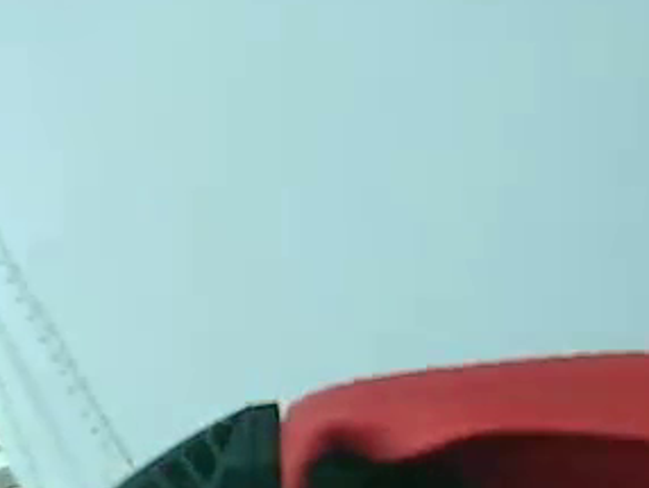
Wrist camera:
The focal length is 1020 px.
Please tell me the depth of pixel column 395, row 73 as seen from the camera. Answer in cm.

~53.5 cm

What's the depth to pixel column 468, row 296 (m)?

~0.544 m

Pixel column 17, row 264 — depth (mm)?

~593 mm

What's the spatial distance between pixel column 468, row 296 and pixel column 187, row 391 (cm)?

~17.0 cm

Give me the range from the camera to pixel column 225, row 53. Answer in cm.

~55.1 cm

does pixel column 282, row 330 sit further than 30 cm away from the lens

Yep

